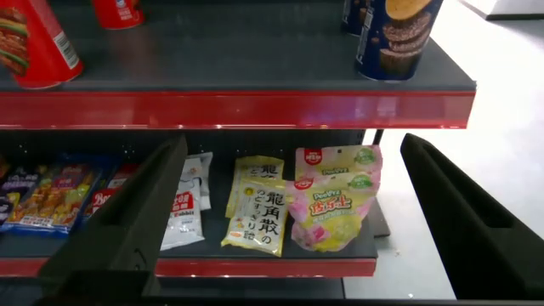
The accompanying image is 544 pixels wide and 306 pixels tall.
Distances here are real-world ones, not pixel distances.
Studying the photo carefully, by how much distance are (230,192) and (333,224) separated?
268 mm

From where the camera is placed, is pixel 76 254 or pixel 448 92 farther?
pixel 448 92

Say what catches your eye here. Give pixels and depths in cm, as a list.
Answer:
- yellow-green bag (336, 208): 54.3 cm
- blue can (395, 34): 25.8 cm

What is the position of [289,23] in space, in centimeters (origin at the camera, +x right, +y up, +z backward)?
(2.9, 19.9, -42.4)

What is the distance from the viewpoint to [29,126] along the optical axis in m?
0.311

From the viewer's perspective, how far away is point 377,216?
1.254 meters

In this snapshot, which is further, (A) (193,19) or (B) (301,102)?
(A) (193,19)

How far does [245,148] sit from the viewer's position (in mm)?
775

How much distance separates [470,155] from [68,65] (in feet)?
6.266

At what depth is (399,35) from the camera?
0.844 ft

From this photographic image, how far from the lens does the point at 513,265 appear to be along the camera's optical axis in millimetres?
67

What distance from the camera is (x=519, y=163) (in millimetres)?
1576

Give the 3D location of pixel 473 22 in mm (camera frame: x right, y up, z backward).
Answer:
(2111, 1364, -2870)

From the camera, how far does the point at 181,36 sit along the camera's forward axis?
39.7cm

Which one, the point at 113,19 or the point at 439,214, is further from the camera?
the point at 113,19

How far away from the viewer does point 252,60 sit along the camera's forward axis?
0.333 m

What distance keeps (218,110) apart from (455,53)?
2845mm

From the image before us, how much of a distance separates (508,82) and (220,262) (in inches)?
101.18
